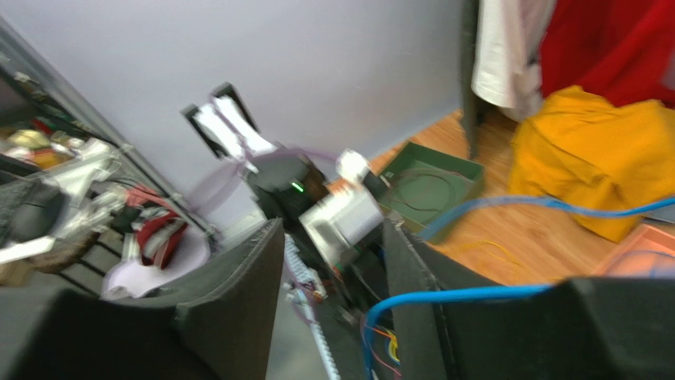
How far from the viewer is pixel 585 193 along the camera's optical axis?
1.823 ft

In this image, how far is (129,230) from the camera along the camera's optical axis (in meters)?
1.071

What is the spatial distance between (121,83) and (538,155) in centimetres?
81.5

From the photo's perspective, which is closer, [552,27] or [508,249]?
[508,249]

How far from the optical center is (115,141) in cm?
69.3

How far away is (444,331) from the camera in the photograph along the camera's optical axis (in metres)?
0.062

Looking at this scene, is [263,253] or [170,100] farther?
[170,100]

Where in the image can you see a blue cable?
(475, 294)

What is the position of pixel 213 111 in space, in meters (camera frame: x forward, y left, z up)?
(0.527, 0.185, 0.121)

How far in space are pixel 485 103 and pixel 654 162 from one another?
372mm

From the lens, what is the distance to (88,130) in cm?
66.8

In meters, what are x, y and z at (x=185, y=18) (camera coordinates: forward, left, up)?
(0.641, 0.281, 0.323)

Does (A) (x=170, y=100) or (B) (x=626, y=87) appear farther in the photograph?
(A) (x=170, y=100)

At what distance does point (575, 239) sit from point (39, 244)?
0.837 m

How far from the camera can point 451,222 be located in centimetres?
65.8

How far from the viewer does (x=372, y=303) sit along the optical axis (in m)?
0.303

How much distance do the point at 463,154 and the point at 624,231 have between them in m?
0.340

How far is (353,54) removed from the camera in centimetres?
79.6
